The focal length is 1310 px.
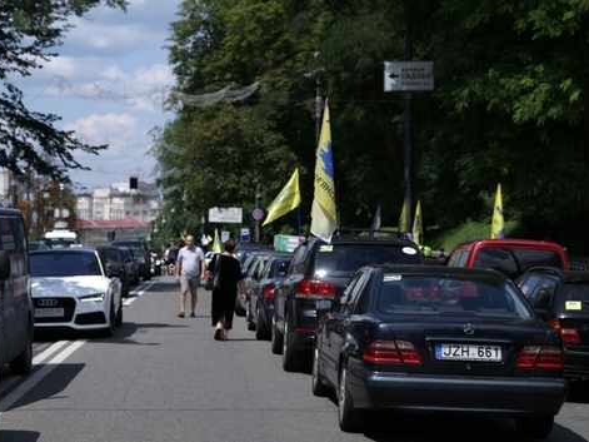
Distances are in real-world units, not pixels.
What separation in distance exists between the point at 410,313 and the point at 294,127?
2062 inches

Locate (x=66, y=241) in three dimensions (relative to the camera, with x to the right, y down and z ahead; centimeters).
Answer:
(-869, 76, 4998)

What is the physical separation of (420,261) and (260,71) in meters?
45.6

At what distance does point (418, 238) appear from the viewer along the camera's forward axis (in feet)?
122

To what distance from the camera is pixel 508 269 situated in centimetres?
1997

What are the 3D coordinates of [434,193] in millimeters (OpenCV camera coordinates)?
(4406, -865, 41315)

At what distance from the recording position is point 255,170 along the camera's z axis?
203 feet

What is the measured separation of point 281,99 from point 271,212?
3045 centimetres

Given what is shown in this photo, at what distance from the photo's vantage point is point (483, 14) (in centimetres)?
3373

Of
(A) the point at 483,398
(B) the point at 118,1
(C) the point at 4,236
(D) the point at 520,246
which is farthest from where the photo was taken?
(B) the point at 118,1

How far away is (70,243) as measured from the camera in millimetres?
49263

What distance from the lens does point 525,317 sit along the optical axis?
1063 centimetres

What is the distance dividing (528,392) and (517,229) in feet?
130

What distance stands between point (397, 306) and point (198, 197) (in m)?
53.4

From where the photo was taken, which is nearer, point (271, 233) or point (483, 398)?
point (483, 398)

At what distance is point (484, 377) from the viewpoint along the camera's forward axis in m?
10.0

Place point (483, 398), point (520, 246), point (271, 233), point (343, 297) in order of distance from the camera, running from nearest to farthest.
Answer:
point (483, 398), point (343, 297), point (520, 246), point (271, 233)

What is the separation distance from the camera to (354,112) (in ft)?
169

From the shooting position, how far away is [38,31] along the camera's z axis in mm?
40862

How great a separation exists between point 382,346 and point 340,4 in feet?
147

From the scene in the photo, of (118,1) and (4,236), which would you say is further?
(118,1)

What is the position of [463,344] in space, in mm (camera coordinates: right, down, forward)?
(1293, 949, 10066)

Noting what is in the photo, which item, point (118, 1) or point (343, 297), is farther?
point (118, 1)
